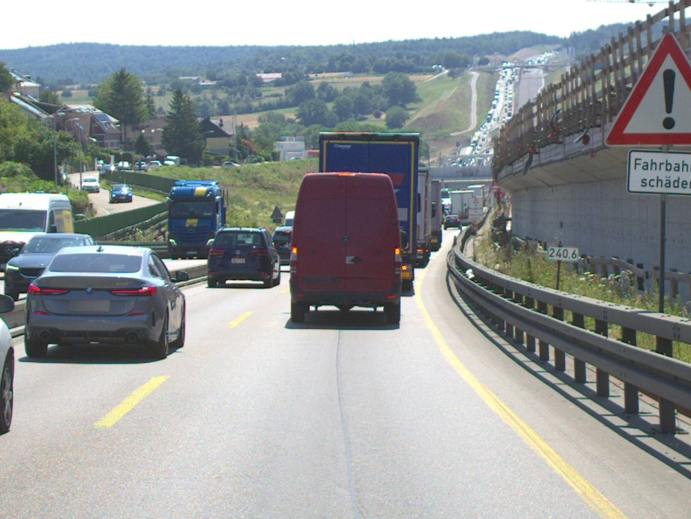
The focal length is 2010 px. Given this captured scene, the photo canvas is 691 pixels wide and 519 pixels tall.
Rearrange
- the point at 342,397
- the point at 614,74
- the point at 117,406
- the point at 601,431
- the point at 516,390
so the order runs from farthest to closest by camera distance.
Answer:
the point at 614,74 > the point at 516,390 > the point at 342,397 > the point at 117,406 > the point at 601,431

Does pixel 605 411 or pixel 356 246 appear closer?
pixel 605 411

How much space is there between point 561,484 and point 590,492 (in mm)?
554

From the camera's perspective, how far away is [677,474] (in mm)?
13719

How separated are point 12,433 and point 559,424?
16.0ft

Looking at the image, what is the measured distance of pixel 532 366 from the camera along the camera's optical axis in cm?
2520

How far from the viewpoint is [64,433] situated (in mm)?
15815

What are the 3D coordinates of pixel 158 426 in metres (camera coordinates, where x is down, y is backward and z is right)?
(1.37, -16.67, -1.55)

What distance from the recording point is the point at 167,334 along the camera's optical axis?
2442cm

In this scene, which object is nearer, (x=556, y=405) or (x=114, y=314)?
(x=556, y=405)

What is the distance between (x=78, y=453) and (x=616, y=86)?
112 ft

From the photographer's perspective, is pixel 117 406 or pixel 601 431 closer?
pixel 601 431

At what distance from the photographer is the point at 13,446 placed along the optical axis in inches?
588

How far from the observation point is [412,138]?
168ft

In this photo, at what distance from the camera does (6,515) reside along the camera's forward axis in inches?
437

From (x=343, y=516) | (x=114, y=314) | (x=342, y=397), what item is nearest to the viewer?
(x=343, y=516)

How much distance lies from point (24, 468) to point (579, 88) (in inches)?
1678

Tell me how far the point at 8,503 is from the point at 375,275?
74.1 feet

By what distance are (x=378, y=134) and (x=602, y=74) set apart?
5.94m

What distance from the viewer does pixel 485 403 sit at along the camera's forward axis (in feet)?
64.0

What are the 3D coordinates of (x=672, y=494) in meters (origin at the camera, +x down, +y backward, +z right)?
(1.46, -12.61, 2.05)

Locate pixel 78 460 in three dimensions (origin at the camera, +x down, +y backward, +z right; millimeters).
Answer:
(1389, -13973, -1861)

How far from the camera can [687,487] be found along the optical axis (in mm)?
13023
